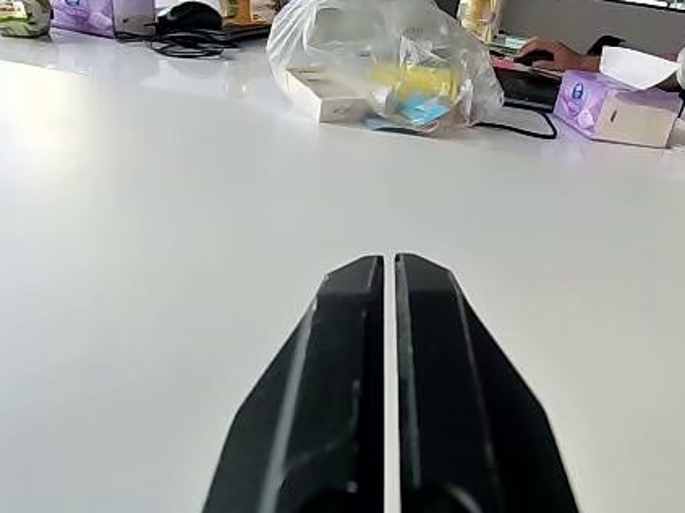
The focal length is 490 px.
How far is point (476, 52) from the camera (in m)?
0.580
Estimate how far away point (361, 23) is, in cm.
51.3
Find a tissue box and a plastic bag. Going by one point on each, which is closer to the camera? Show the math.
Tissue box: at (601, 107), depth ≈ 60.0 cm
Plastic bag: at (382, 39), depth ≈ 53.8 cm
Depths: 53.8 < 60.0
Closer to the camera: plastic bag
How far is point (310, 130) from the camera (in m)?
0.475
